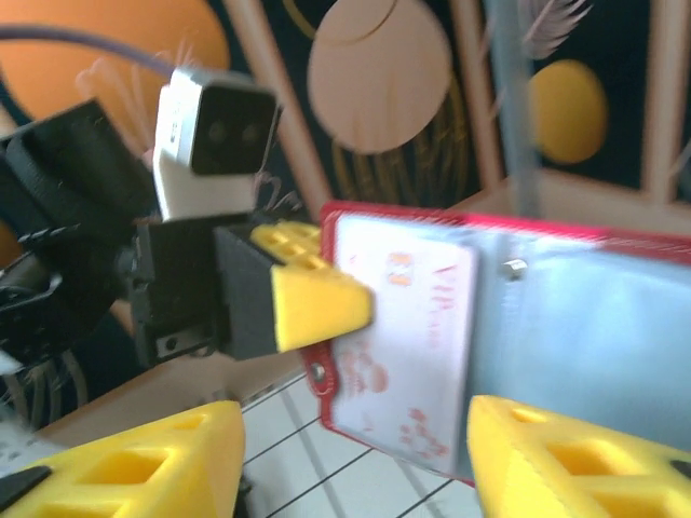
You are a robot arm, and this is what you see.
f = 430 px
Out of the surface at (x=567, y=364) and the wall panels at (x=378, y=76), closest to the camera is the surface at (x=567, y=364).
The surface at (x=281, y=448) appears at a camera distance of 64.4 centimetres.
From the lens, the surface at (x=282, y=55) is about 62.0 centimetres away.
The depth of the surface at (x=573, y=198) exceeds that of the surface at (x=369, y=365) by 64.8 centimetres.
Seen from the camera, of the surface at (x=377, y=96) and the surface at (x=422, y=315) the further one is the surface at (x=377, y=96).
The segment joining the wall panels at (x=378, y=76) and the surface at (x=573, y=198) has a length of 44.3 centimetres.
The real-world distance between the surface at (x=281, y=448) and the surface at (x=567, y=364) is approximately 60.1 centimetres.
